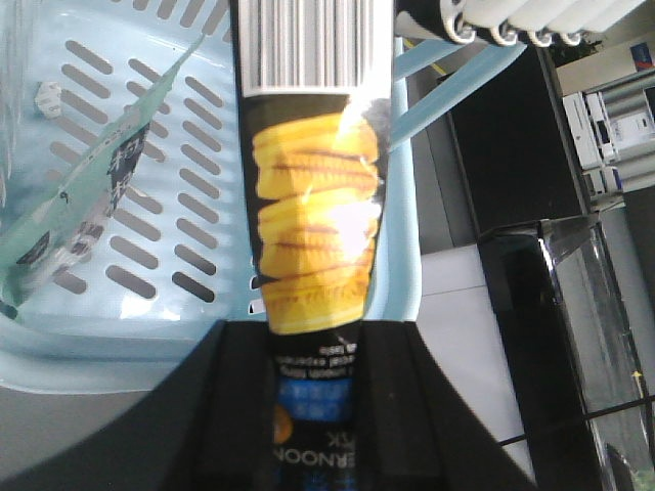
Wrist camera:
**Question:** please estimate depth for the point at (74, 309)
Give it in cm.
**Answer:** 28.6 cm

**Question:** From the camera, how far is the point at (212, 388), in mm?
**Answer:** 86 mm

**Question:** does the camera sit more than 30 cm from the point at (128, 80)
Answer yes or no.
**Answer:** Yes

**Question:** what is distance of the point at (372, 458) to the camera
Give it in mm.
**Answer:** 77 mm

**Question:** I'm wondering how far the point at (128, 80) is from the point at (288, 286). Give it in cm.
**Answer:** 32.5 cm

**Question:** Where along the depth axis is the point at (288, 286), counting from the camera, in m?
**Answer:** 0.091 m

